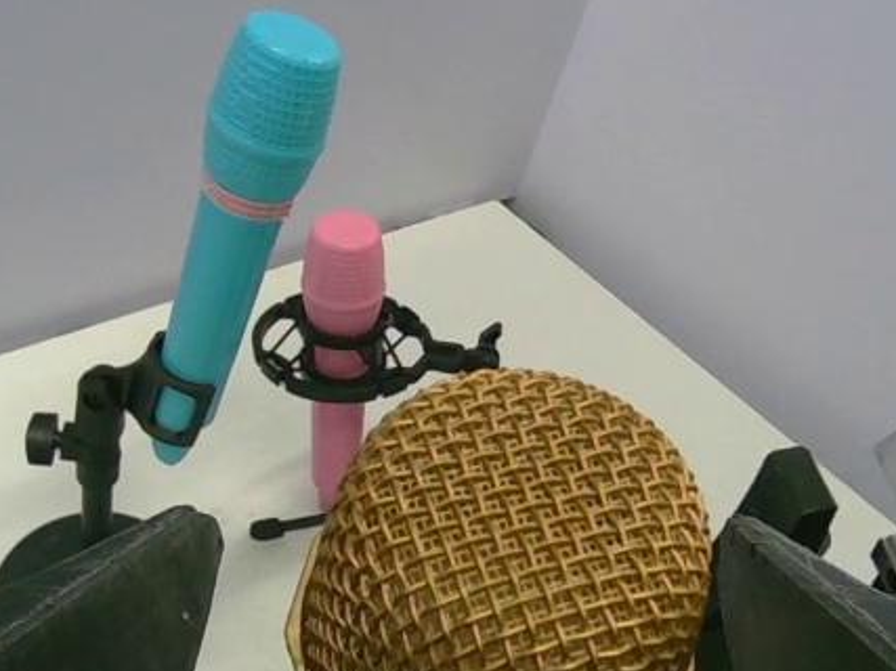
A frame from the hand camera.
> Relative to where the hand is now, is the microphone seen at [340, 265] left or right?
left
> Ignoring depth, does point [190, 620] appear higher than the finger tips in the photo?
no
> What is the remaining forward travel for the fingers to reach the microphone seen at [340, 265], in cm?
28.0
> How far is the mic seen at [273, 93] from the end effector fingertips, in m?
0.228
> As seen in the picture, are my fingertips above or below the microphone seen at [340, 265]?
below
